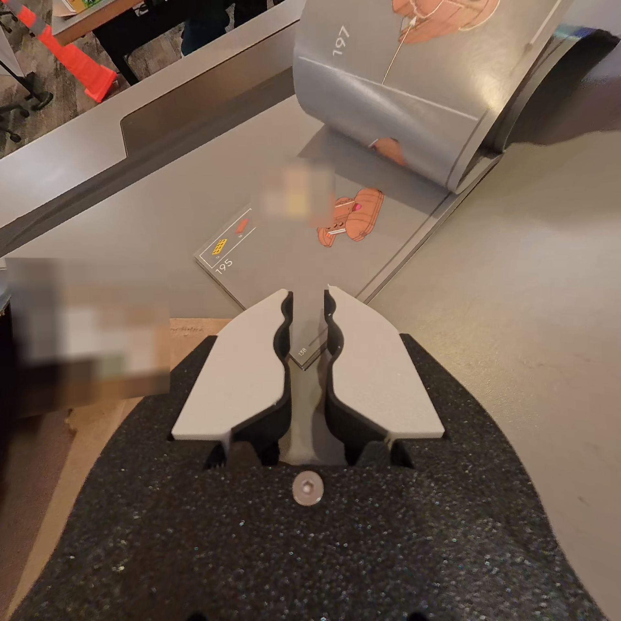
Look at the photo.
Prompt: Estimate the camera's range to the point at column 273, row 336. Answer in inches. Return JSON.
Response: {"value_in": 3.7}

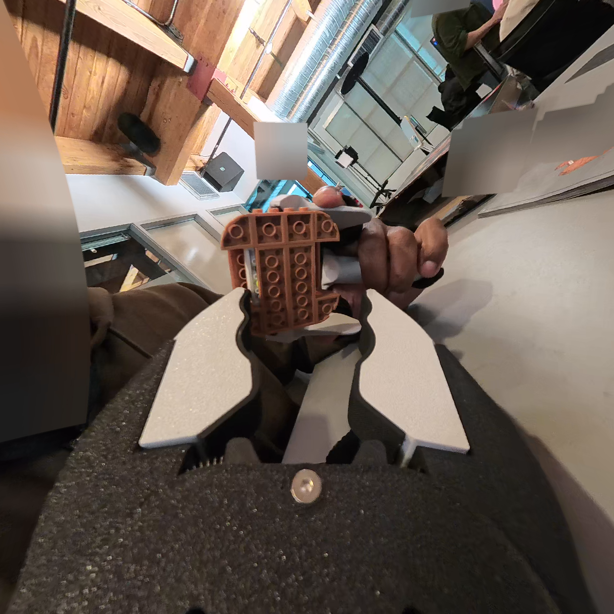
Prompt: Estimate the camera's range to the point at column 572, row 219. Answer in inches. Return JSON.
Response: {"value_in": 7.7}

